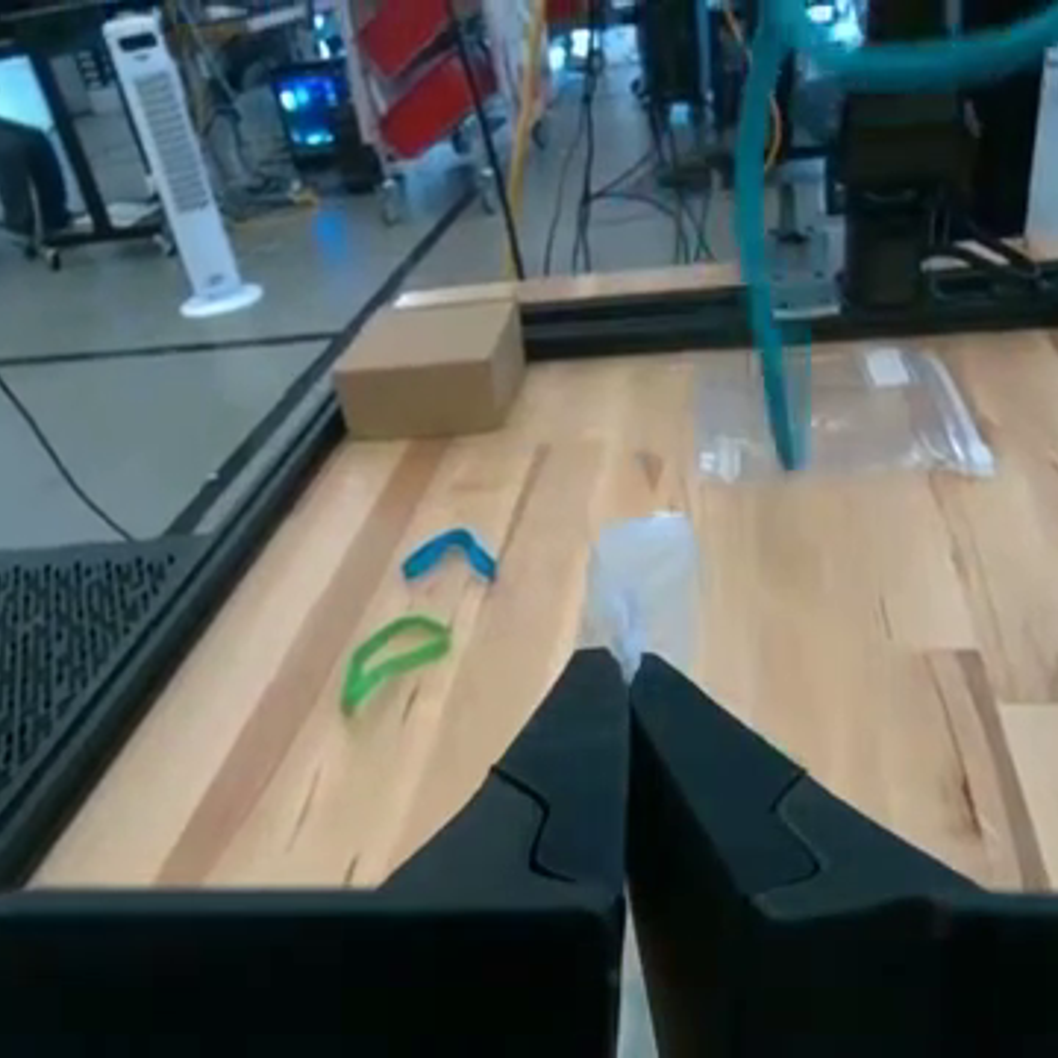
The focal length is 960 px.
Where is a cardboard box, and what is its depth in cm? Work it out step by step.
Pixel: (427, 371)
Opposite edges: (336, 382), (520, 359)
Span in the image = √((520 - 336)² + (382 - 359)²) = 185 px
True span ≈ 12.2 cm
Depth = focal length × true span / span in the image = 960 × 12.2 / 185 = 63.3 cm
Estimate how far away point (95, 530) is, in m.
2.21
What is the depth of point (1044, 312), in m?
0.62
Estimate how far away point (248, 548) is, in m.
0.53
